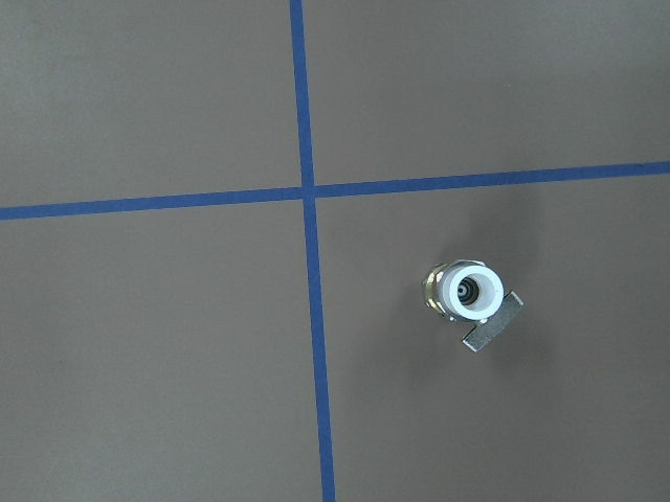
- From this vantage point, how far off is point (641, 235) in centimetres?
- 39.1 centimeters.
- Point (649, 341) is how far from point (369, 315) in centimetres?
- 22.6 centimeters.
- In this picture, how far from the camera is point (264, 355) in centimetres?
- 39.0 centimeters.
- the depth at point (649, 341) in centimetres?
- 38.9 centimeters.
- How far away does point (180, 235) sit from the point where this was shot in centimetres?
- 39.2 centimeters.
